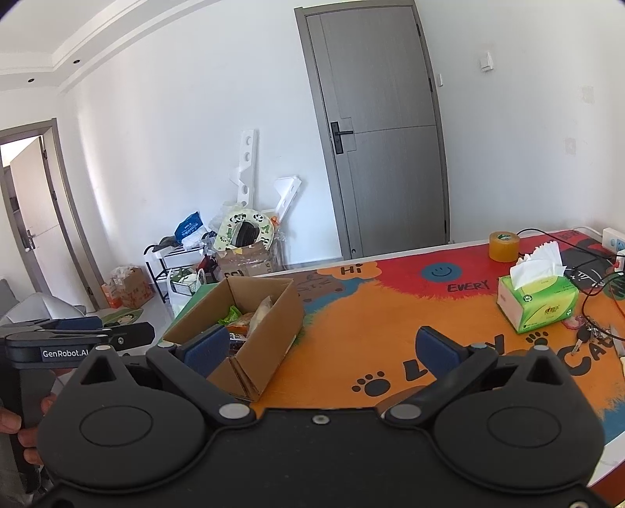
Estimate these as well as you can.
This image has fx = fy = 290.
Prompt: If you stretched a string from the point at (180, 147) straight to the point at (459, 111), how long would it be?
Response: Approx. 1.98 meters.

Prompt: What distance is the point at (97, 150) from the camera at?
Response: Approx. 1.95 meters.

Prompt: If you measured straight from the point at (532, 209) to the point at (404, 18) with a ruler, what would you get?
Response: Approx. 1.64 meters.

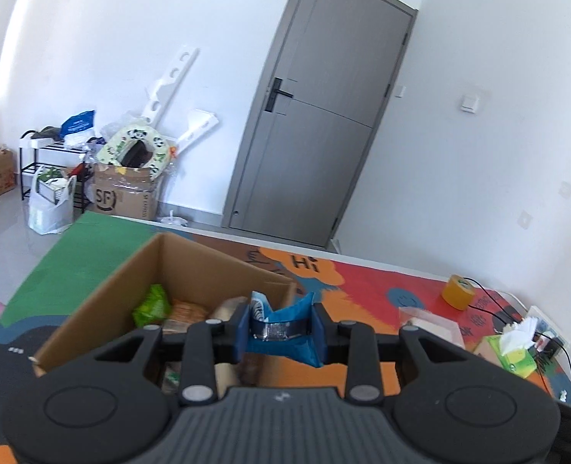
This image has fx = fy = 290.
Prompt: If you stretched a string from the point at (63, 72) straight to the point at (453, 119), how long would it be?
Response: Approx. 2.41 meters.

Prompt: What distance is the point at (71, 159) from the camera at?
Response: Approx. 1.42 meters.

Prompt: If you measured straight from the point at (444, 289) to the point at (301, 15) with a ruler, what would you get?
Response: Approx. 1.75 meters.

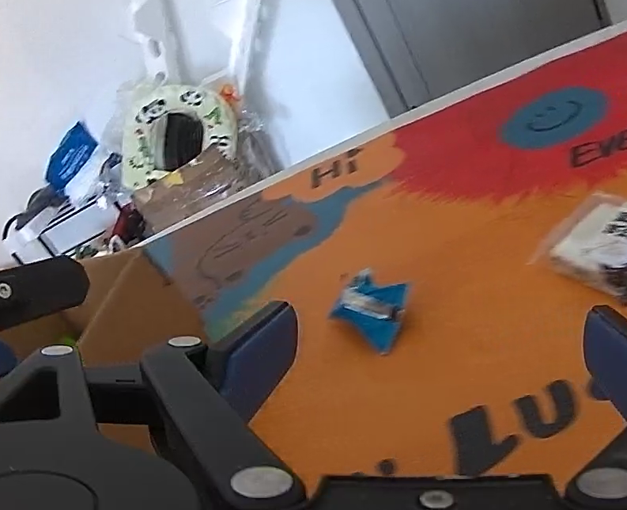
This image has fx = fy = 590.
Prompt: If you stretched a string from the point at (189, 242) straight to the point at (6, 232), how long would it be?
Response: Approx. 1.98 meters.

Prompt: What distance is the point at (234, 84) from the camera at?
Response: Approx. 1.86 meters.

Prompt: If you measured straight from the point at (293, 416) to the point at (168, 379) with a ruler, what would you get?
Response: Approx. 0.28 meters.

